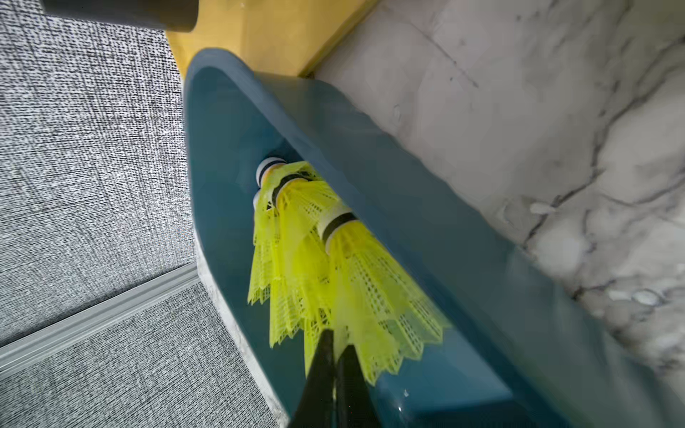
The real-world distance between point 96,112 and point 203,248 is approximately 11 inches.
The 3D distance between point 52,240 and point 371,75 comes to 22 inches.
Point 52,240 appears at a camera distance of 15 inches.
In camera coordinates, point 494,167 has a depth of 4 inches.
